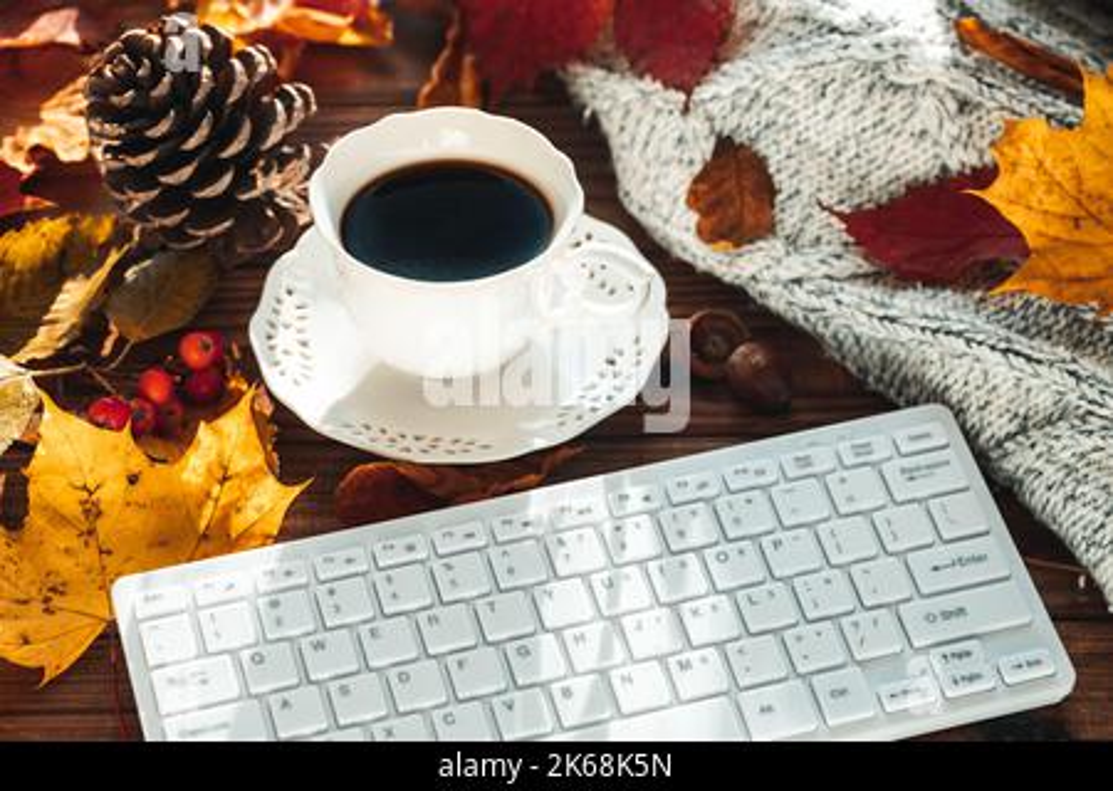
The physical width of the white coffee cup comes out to 8.8 cm.
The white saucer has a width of 12.8 cm.
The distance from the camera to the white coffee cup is 81.7 cm.
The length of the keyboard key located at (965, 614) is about 3.8 cm.
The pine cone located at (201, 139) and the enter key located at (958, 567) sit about 28.4 cm from each other.
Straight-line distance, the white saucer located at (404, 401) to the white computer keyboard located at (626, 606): 10.9 cm.
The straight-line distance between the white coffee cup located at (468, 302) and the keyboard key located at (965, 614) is 18.4 cm.
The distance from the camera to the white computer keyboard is 79.8 cm.
